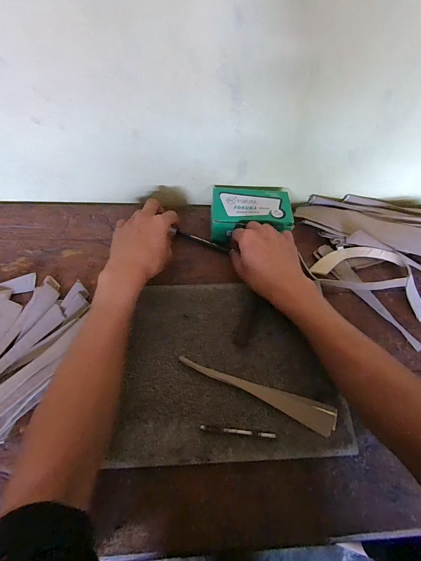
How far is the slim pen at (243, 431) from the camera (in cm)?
32.1
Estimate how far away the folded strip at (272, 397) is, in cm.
34.1
